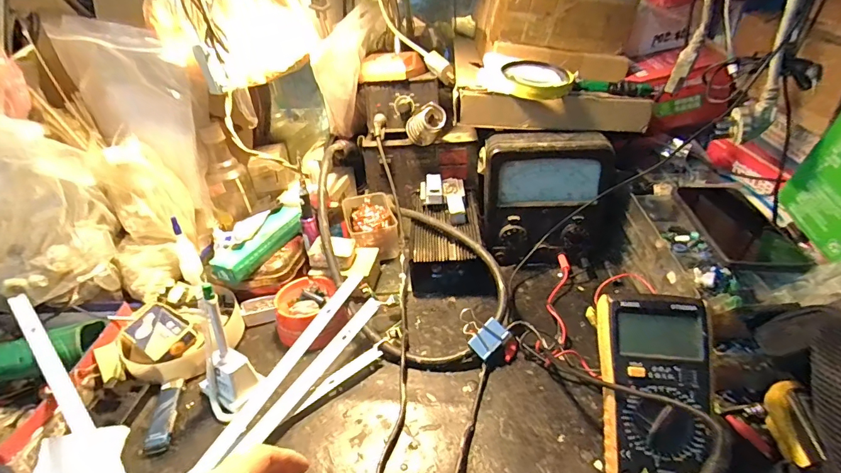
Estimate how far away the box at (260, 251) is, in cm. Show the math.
Endpoints: (212, 275), (300, 214)
Physical size ≈ 14.3 cm
Size in pixels = √((300 − 212)² + (275 − 214)²) = 107 px
Focal length ≈ 430 px
Depth = focal length × physical size / size in pixels = 430 × 14.3 / 107 = 57.5 cm
